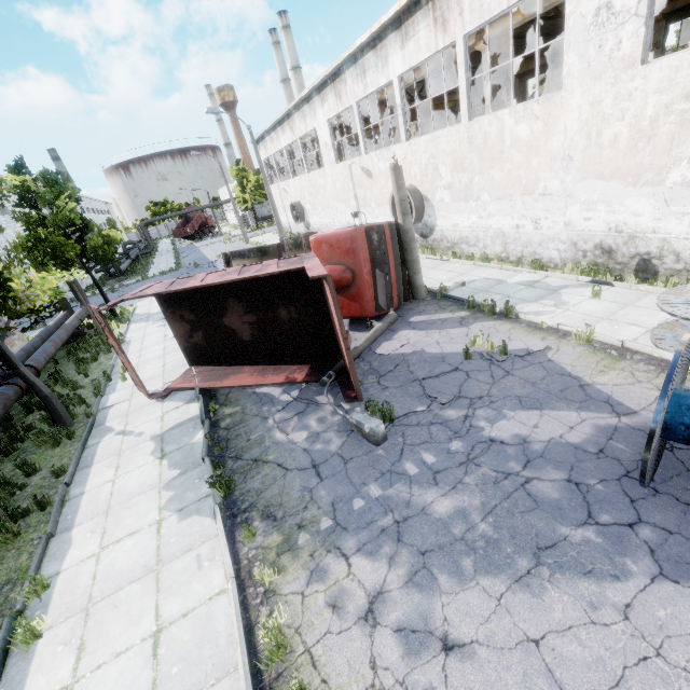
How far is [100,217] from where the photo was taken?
212ft

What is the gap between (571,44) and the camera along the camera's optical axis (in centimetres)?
947

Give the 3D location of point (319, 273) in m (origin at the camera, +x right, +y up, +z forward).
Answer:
(-0.50, 1.41, 6.79)

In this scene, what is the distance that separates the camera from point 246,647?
13.8ft

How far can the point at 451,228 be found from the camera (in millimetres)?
16281

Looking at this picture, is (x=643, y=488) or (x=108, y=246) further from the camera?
(x=108, y=246)

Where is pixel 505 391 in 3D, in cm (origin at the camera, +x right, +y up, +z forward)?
(336, -98, 723)

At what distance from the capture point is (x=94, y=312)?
998cm

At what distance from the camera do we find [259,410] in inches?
345

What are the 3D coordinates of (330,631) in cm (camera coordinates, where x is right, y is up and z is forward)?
(-18, -345, 415)

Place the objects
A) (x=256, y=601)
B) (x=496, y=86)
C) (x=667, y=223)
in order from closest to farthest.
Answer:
(x=256, y=601)
(x=667, y=223)
(x=496, y=86)

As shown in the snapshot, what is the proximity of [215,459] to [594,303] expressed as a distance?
1056cm

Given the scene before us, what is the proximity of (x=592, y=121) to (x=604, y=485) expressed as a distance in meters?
10.1

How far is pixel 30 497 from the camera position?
720 cm

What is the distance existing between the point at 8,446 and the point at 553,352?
1450cm

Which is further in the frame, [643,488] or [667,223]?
[667,223]

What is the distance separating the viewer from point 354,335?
449 inches

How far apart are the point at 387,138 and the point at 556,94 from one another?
14.5m

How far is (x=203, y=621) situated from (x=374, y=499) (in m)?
2.83

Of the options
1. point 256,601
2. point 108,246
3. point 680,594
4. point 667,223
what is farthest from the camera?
point 108,246

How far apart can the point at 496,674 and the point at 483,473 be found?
8.35 feet

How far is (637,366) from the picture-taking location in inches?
275

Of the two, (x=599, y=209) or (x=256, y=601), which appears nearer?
(x=256, y=601)
